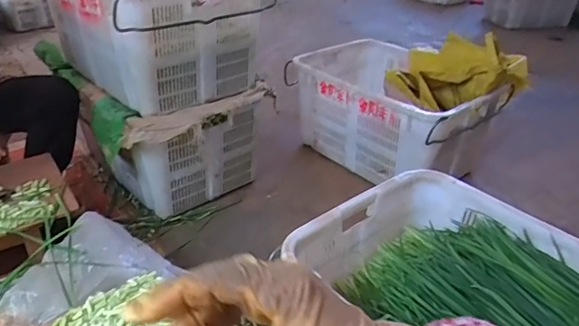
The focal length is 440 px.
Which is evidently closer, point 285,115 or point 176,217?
point 176,217

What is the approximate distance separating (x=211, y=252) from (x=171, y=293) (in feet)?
3.550

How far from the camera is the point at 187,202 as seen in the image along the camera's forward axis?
1401 millimetres

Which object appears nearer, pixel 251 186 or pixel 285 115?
pixel 251 186

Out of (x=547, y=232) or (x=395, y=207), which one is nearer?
(x=547, y=232)

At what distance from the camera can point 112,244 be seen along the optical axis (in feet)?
3.092

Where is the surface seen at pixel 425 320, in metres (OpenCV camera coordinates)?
(0.229, 0.266, 0.748)

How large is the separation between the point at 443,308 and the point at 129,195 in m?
1.078

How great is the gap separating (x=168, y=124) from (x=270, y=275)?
3.310 ft

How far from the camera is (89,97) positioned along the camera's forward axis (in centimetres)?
130.2

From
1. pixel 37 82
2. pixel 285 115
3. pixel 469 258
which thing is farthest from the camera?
pixel 285 115

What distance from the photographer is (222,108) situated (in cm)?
129.7

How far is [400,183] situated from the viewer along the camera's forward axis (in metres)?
0.976

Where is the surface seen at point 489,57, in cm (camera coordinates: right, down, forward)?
(58.1, -30.5, 128.7)

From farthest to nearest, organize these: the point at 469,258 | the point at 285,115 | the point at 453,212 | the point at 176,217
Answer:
1. the point at 285,115
2. the point at 176,217
3. the point at 453,212
4. the point at 469,258

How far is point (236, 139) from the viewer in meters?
1.400

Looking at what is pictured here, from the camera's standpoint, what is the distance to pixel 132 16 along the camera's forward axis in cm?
102.2

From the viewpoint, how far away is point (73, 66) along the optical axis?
57.08 inches

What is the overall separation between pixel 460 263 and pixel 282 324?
698 millimetres

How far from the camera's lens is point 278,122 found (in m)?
2.014

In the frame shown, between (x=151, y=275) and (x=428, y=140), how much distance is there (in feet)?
2.765

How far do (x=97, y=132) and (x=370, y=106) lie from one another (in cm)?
83.2

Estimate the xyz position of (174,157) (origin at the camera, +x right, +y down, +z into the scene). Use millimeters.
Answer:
(-331, -15, 1281)
